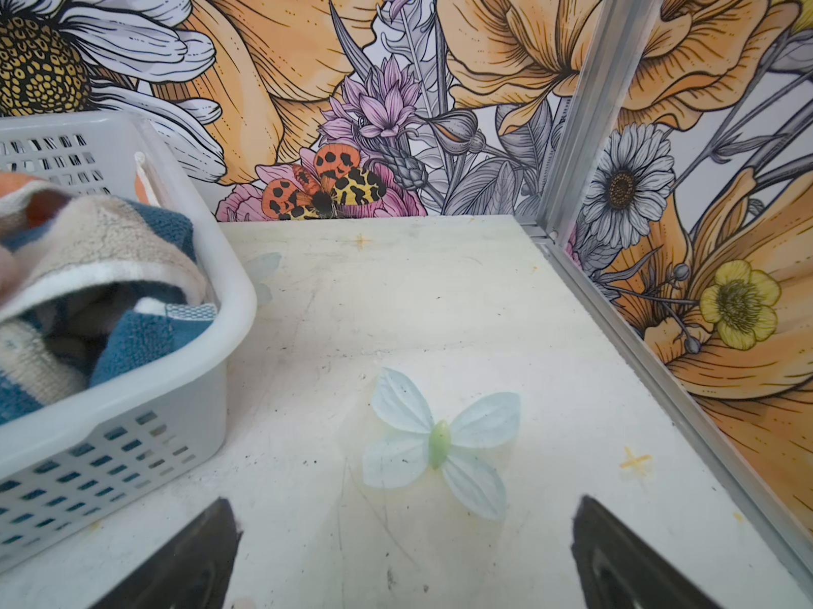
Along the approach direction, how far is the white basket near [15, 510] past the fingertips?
0.026 meters in the pointing direction.

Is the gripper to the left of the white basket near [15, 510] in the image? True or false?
False.

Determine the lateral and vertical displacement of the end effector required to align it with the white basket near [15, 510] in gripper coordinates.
Move the gripper 0.147 meters to the left and 0.031 meters down.

